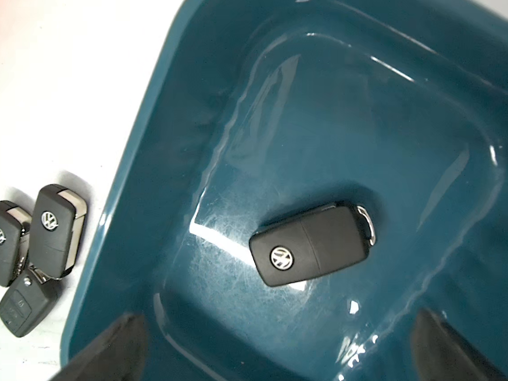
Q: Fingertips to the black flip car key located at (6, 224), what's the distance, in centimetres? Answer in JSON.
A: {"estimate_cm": 23.6}
